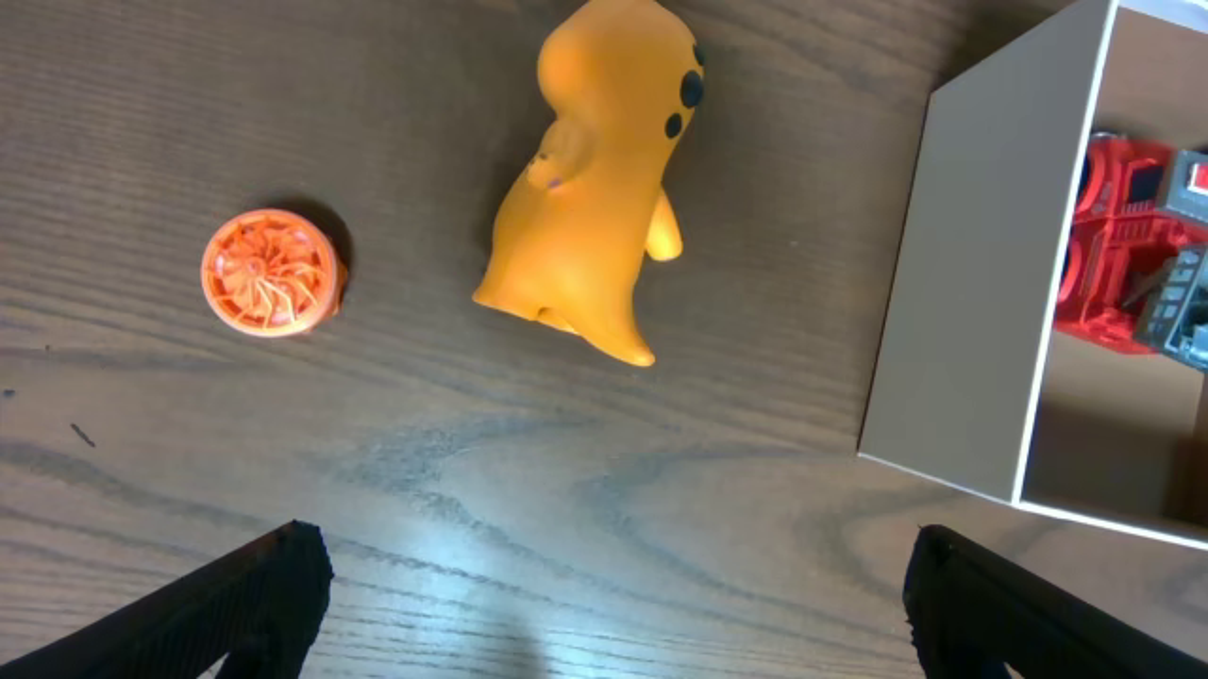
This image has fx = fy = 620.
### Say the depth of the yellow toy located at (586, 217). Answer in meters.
0.219 m

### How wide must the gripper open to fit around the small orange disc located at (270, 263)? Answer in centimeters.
5.2 cm

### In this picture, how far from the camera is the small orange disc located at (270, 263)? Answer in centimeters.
24.5 cm

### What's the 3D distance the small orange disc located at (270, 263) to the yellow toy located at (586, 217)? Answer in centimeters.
13.1 cm

